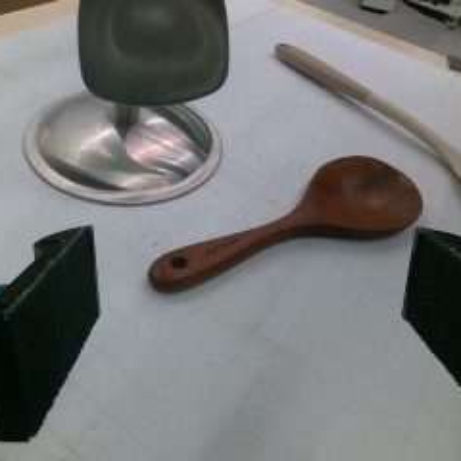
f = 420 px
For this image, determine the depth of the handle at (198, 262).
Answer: 236 millimeters
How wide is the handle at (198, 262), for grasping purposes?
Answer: 19 millimeters
